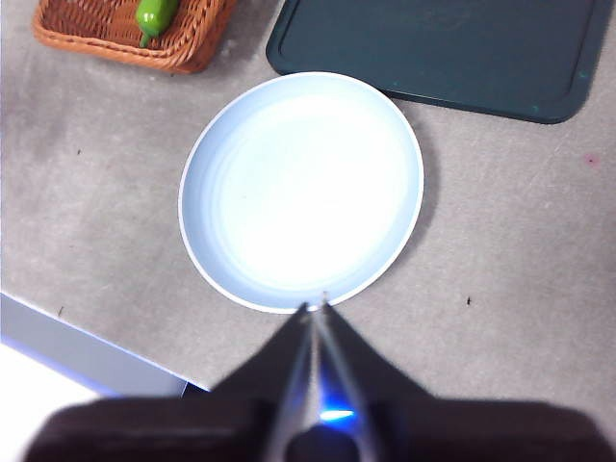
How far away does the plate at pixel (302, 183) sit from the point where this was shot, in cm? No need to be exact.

36

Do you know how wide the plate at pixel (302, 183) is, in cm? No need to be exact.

20

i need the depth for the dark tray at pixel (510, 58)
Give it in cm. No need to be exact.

34

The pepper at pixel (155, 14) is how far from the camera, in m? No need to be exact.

0.40

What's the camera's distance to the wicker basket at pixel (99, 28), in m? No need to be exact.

0.45

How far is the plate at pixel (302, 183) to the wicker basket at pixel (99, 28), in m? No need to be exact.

0.29

